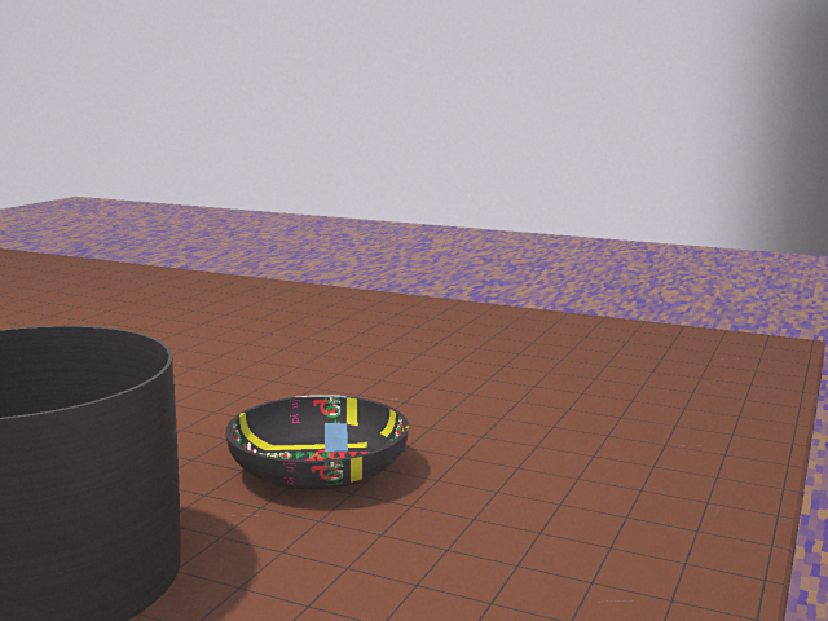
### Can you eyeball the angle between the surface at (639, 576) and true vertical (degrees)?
90°

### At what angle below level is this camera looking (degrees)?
15°

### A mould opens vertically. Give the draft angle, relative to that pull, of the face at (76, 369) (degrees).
0°

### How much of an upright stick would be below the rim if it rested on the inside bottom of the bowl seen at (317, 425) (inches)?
0.9 inches

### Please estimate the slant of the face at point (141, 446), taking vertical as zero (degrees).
0°

